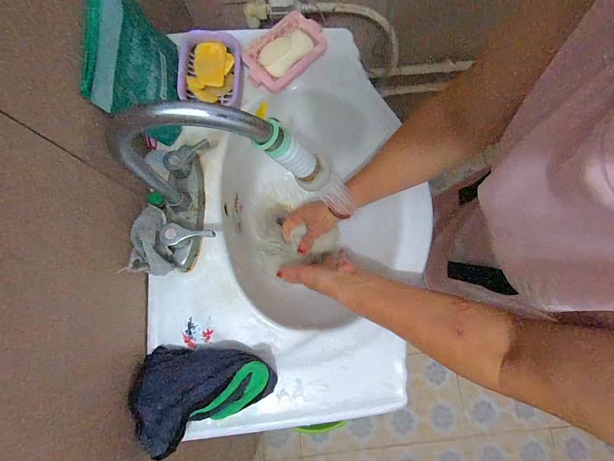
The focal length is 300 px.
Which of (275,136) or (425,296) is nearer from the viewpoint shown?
(275,136)

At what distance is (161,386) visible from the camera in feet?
1.204

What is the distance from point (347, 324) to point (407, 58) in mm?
710

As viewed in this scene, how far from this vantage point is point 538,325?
11.22 inches

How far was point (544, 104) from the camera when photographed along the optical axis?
0.235 metres

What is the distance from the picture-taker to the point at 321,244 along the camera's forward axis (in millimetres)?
521

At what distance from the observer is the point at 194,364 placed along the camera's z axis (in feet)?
1.265

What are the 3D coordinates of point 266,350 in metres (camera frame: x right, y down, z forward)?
(-0.056, 0.165, 0.417)

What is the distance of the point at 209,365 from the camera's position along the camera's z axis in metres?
0.383

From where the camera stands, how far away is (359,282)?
0.398 m

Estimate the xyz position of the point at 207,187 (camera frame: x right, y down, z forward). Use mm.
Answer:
(-145, -62, 443)

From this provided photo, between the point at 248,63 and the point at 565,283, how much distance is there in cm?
49.0

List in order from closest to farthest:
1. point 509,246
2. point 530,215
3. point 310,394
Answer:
1. point 530,215
2. point 509,246
3. point 310,394

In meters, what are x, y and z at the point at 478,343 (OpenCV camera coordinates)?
(0.169, 0.112, 0.300)

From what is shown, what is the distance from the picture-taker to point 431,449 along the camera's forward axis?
3.542ft

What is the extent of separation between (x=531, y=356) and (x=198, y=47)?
1.883ft

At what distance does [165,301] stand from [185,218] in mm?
115

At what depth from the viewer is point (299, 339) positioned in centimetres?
42.3

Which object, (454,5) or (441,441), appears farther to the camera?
(441,441)

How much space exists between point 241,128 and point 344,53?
357mm

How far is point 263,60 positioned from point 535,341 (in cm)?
51.0

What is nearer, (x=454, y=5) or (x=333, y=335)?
(x=333, y=335)

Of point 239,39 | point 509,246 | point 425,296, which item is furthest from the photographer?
point 239,39
